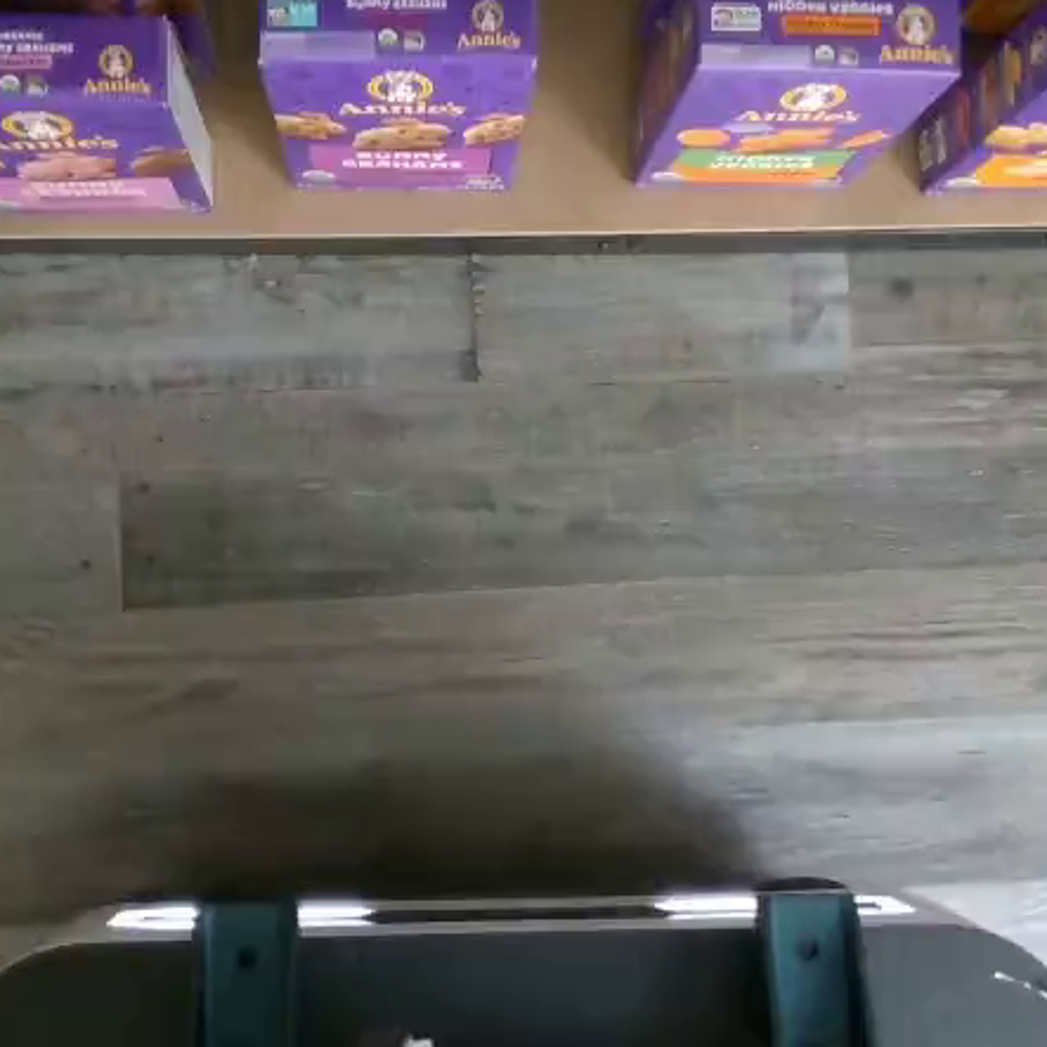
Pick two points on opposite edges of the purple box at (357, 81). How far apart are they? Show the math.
Actual size ≈ 13.9 cm
Edge pixels: (263, 80), (532, 84)
Apparent size = sqrt((532 - 263)^2 + (84 - 80)^2) = 269 px
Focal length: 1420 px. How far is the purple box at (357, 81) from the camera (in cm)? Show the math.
Depth = focal length * actual size / apparent size = 1420 * 13.9 / 269 = 73.4 cm
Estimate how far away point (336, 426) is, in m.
0.962
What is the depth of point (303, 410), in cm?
96.2
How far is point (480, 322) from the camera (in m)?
0.979
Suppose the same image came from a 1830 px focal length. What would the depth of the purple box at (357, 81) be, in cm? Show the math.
Depth = focal length * actual size / apparent size = 1830 * 13.9 / 269 = 94.6 cm
